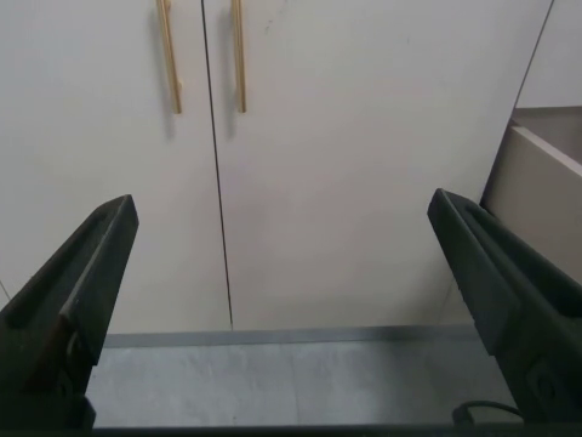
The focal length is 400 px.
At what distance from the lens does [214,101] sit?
0.513 metres

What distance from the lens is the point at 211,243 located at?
2.150 feet

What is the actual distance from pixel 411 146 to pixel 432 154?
0.036m

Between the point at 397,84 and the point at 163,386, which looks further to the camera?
the point at 163,386

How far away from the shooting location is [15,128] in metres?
0.507

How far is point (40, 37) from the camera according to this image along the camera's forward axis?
17.56 inches

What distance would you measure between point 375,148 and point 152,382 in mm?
661

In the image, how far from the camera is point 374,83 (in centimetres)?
52.1

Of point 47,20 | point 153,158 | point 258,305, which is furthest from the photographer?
point 258,305

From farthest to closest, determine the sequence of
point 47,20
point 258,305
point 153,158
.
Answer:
point 258,305 > point 153,158 > point 47,20

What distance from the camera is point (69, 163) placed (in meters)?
0.545

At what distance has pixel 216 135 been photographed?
54.2 centimetres

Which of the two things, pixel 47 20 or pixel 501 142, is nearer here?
pixel 47 20

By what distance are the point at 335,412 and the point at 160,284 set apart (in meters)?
0.434

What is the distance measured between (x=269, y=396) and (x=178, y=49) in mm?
679

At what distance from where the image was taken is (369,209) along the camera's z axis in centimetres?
64.1

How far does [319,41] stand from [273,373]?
665 mm

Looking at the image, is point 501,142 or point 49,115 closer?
point 49,115

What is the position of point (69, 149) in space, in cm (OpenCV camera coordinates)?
(-31.0, -9.6, 53.3)

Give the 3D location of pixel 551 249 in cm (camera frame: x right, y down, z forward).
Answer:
(34.0, 4.1, 55.0)

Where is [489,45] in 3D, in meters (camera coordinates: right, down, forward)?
(0.241, -0.211, 0.510)

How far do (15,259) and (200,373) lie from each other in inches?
17.14

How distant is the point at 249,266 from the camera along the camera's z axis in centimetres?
69.5
